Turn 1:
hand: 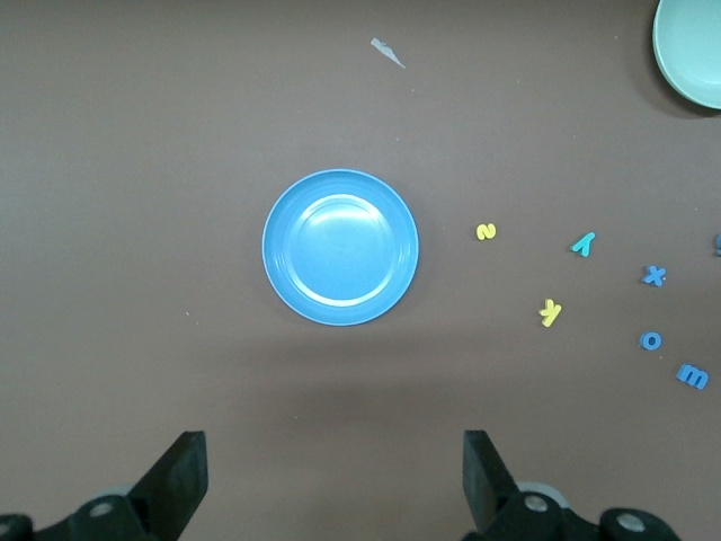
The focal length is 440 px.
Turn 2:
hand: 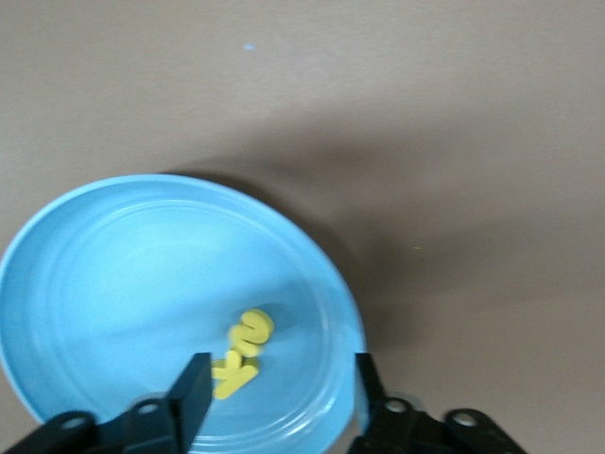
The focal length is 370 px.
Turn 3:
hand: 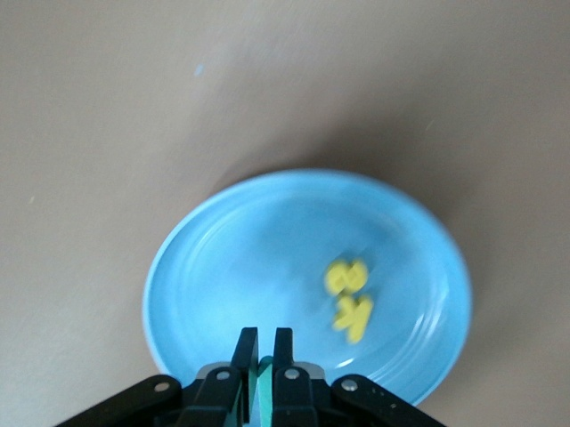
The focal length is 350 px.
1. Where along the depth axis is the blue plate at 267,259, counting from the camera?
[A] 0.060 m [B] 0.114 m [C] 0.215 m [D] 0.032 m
[C] 0.215 m
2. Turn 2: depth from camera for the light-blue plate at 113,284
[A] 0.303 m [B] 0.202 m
[B] 0.202 m
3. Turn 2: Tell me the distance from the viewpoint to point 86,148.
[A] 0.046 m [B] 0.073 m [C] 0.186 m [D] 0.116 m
[C] 0.186 m
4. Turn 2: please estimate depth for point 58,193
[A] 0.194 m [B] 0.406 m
[A] 0.194 m
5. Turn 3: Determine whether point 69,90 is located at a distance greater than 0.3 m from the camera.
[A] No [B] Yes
[A] No
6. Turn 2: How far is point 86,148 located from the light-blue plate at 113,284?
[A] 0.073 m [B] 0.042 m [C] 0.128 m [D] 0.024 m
[A] 0.073 m
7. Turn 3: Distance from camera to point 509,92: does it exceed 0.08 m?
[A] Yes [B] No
[A] Yes
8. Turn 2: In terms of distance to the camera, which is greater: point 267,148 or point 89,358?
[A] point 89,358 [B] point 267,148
[A] point 89,358
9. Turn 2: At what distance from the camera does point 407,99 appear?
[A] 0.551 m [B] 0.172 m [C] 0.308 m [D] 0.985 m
[B] 0.172 m
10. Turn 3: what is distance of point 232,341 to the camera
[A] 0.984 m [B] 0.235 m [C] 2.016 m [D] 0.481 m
[B] 0.235 m
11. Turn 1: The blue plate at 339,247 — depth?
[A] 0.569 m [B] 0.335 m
[A] 0.569 m
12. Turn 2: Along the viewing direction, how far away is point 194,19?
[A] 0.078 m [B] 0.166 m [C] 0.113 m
[B] 0.166 m
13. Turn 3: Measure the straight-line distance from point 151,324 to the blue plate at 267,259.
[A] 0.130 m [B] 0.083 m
[B] 0.083 m
